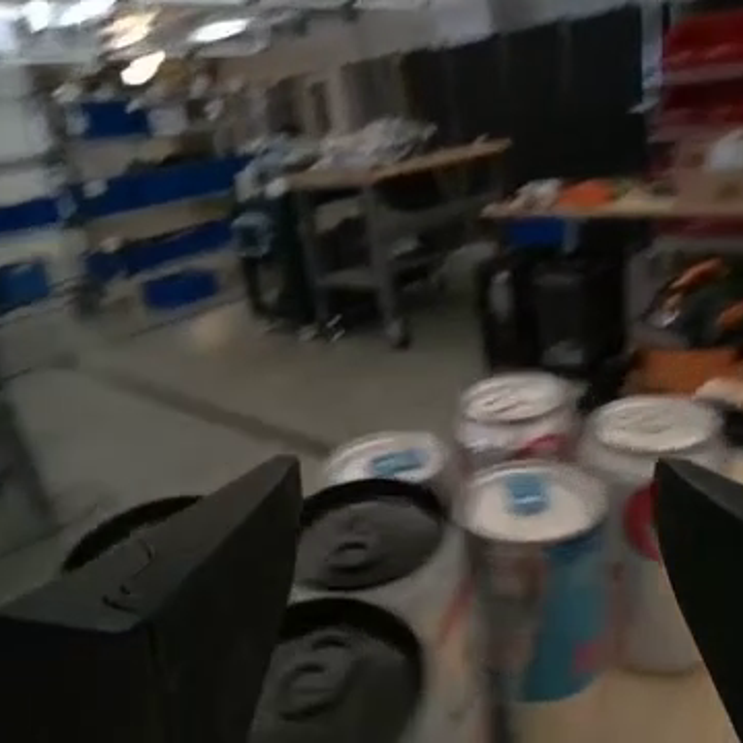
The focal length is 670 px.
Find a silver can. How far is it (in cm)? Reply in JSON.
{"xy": [517, 424], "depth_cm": 32.2}
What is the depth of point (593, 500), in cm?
23.4
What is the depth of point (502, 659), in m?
0.235
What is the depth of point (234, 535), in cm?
7.6
